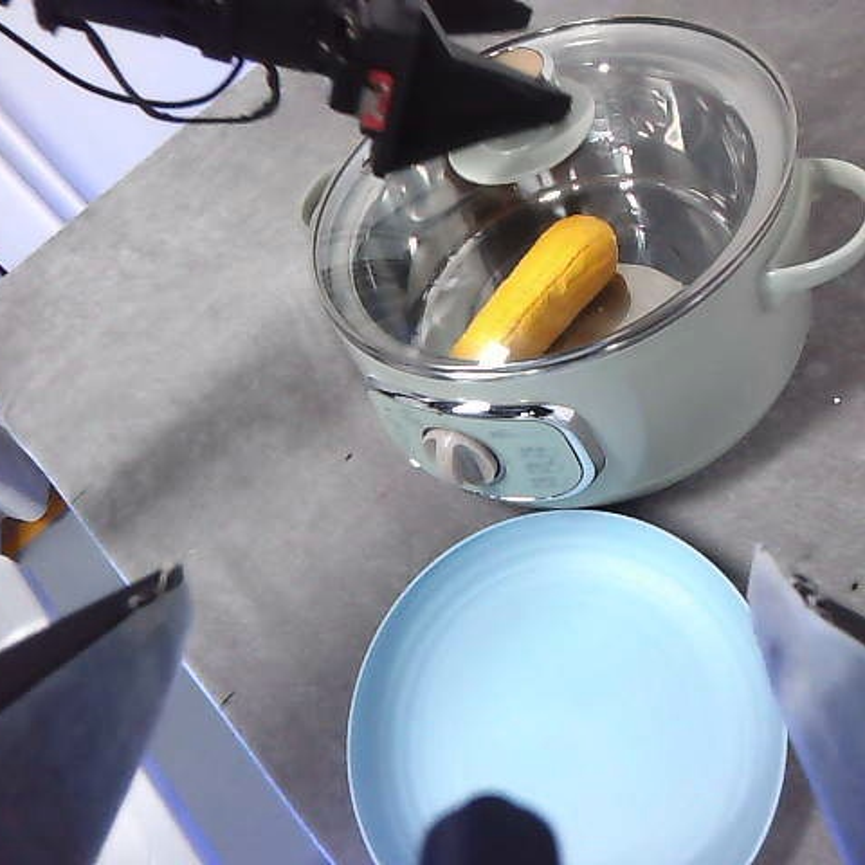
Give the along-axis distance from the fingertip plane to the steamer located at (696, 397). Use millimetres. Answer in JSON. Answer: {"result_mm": 230}
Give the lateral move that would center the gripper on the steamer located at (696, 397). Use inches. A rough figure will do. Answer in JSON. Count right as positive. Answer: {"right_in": 4}
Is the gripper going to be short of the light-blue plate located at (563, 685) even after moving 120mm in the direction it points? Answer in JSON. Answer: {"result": true}
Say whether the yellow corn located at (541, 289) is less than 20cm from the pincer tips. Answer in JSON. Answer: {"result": false}
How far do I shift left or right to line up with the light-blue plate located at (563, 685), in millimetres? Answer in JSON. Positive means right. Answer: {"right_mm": 42}
